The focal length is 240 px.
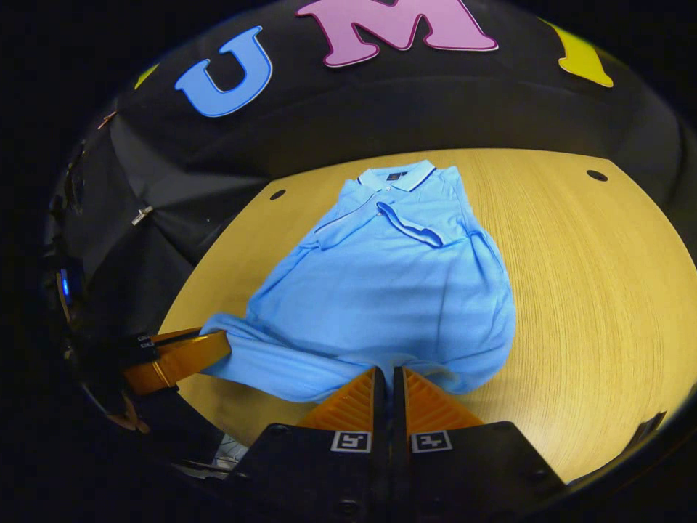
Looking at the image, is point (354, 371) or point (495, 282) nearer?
point (354, 371)

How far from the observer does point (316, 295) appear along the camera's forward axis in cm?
31.8

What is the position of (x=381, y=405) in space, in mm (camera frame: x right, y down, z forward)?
(12, 75, 87)

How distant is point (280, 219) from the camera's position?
542 mm

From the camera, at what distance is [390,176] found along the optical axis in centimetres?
48.2

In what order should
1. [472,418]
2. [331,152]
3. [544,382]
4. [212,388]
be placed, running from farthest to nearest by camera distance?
[331,152]
[212,388]
[544,382]
[472,418]

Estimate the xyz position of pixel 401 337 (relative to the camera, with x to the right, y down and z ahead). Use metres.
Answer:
(0.055, 0.091, 0.230)

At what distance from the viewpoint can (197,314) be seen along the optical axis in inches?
16.62

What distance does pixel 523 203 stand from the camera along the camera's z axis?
290 millimetres

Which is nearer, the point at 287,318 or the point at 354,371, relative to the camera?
the point at 354,371

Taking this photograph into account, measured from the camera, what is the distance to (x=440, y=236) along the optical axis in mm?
291

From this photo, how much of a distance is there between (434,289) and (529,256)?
137 millimetres

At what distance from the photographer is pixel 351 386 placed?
0.356ft

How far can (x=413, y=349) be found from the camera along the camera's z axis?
0.214 m

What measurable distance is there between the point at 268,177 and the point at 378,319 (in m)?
0.709

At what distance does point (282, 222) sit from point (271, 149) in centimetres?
30.2

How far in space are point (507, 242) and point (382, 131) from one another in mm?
447

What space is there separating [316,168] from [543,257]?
2.222 feet

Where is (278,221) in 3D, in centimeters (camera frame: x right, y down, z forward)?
(-17.2, -10.8, 54.1)

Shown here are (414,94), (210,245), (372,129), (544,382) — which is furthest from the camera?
(210,245)

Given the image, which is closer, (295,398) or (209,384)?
(295,398)

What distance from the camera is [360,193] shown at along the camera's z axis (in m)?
0.463

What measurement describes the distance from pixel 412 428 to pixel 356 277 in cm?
25.2
